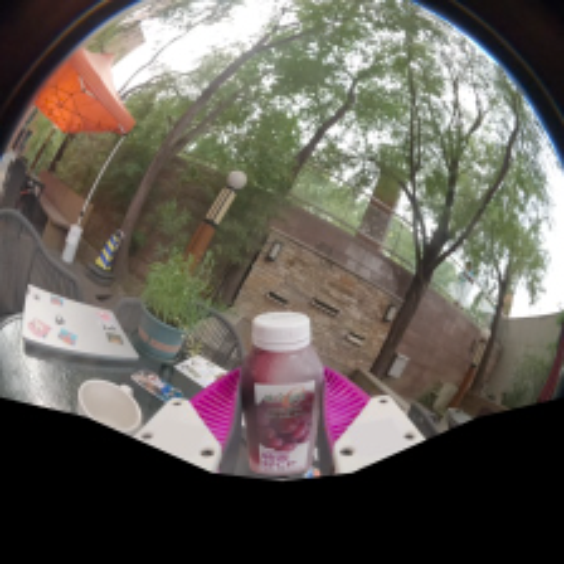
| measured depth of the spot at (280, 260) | 11.3 ft |
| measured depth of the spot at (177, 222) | 8.8 ft |
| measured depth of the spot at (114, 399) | 0.6 ft |
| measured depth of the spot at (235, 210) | 9.3 ft |
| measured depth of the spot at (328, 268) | 11.6 ft |
